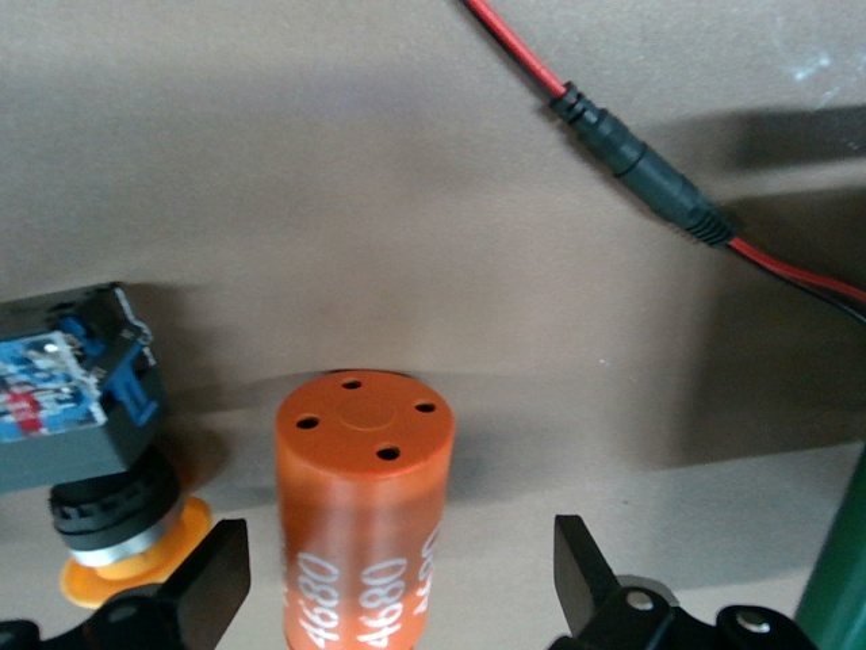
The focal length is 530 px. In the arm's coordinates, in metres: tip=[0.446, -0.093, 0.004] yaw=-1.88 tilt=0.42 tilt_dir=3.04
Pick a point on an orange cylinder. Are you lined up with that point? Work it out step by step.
Orange cylinder: pixel (366, 439)
Where the gripper would land: (404, 529)
Error right in the image ~ -0.008 m
Error up in the image ~ 0.050 m
Image right, in the arm's axes = (cos(yaw), sin(yaw)) = (cos(-1.88), sin(-1.88)) = (-0.304, -0.953)
Image up, in the arm's axes = (-sin(yaw), cos(yaw)) = (0.953, -0.304)
Move = error right * image right + error up * image up = -0.008 * (-0.304, -0.953) + 0.050 * (0.953, -0.304) = (0.050, -0.008) m
Goal = tip + move = (0.446, -0.093) + (0.050, -0.008) = (0.496, -0.101) m
Length of the move = sqrt(0.050**2 + (-0.008)**2) = 0.051 m
Lined up (within 0.02 m)? 0.051 >= 0.02, so no
